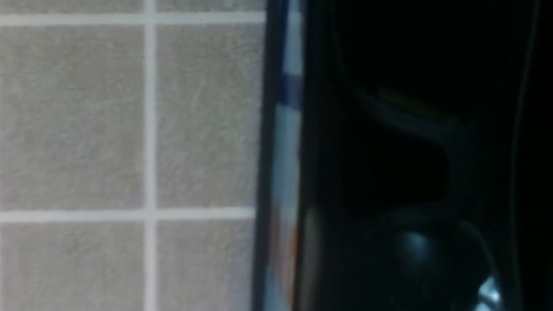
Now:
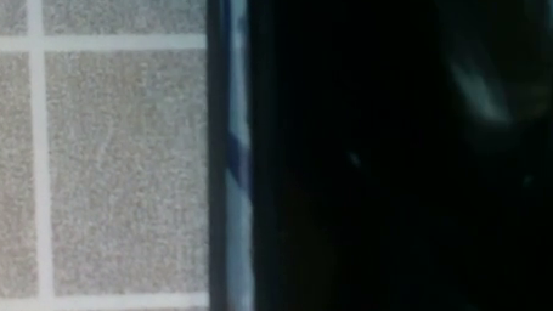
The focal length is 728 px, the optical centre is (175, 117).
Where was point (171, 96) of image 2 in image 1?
[248, 58]
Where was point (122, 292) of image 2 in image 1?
[207, 206]
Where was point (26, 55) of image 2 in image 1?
[142, 27]
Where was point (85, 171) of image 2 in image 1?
[183, 115]
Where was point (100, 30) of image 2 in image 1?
[197, 10]
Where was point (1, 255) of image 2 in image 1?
[119, 177]
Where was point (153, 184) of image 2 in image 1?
[233, 125]
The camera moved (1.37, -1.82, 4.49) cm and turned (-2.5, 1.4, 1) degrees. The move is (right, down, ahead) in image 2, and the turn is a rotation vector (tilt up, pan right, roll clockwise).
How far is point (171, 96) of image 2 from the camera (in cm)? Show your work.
In image 1: (248, 58)
Lens distortion: small
Corrected for the turn = (248, 58) rotated by (2.5, -1.4, -1) degrees = (229, 25)
Disparity in y = 25 - 96 = -71 px
Pixels from centre = 25 - 117 = -92 px
Depth = (focal length * move down - pixels from centre * move ahead) / disparity = (728 * (-1.82) - (-92) * 4.49) / (-71) = (-1324.96 - (-413.08)) / (-71) = -911.88 / (-71) = 12.8 cm
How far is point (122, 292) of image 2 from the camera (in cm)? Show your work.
In image 1: (207, 206)
Lens distortion: small
Corrected for the turn = (207, 206) rotated by (2.5, -1.4, -1) degrees = (190, 173)
Disparity in y = 173 - 292 = -119 px
Pixels from centre = 173 - 117 = 56 px
Depth = (focal length * move down - pixels from centre * move ahead) / disparity = (728 * (-1.82) - 56 * 4.49) / (-119) = (-1324.96 - 251.44) / (-119) = -1576.4 / (-119) = 13.2 cm
